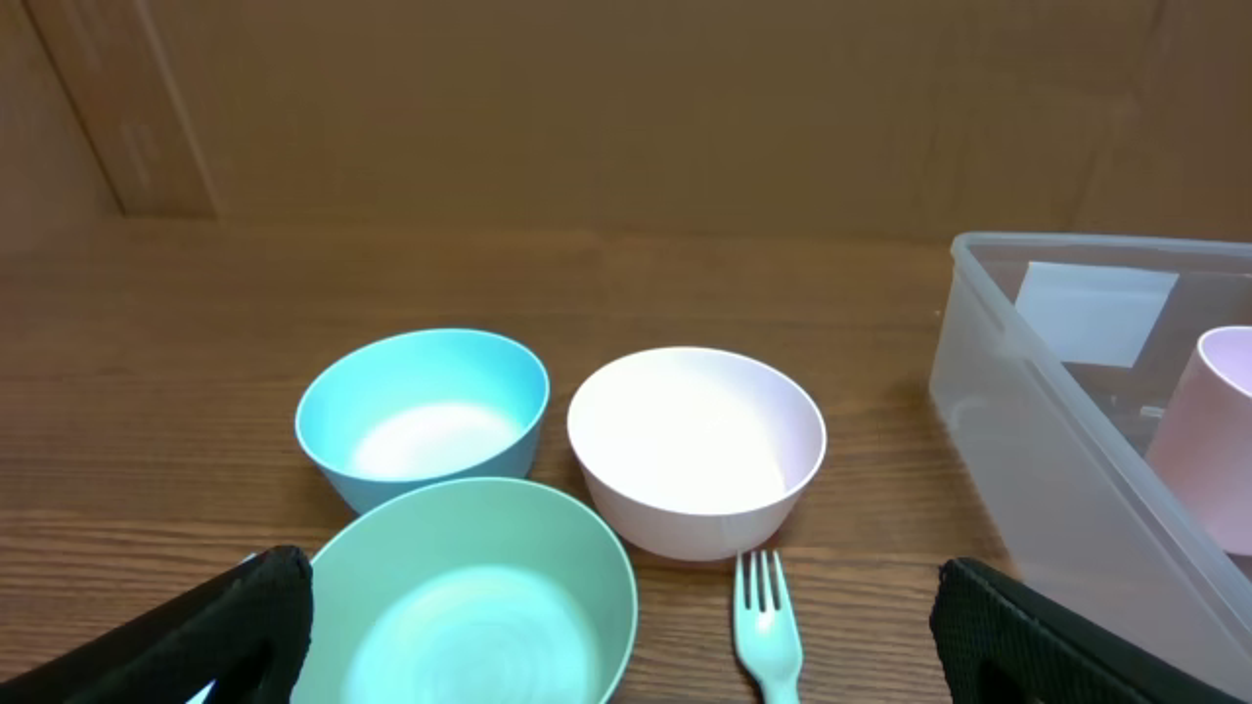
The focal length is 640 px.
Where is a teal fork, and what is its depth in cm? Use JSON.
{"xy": [767, 634], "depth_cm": 24.6}
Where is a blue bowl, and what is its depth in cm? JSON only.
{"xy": [419, 413], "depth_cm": 36.0}
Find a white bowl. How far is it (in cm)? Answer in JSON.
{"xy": [697, 429], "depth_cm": 34.5}
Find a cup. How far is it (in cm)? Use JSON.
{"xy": [1202, 442], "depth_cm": 27.2}
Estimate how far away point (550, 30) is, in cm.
50.7
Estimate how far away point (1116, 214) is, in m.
0.566
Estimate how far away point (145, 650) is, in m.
0.063
